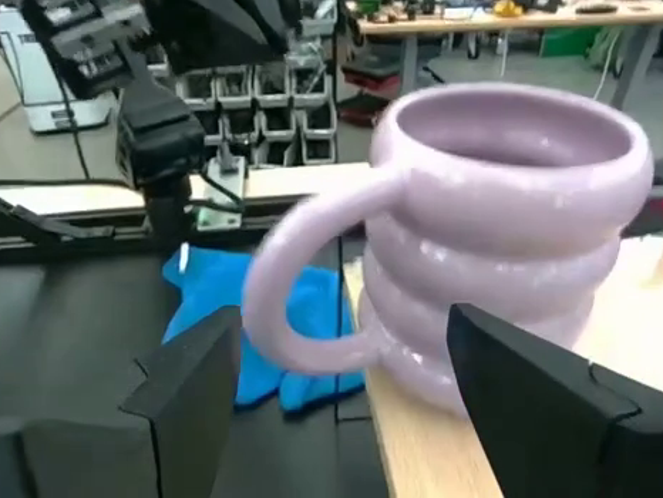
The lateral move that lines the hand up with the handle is 2 mm to the left.
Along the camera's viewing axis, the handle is 124 mm out.
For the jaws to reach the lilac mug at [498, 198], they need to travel 40 mm to the right, 26 mm up and 16 mm forward.
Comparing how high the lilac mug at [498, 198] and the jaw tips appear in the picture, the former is higher.
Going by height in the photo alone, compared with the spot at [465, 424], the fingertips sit higher.
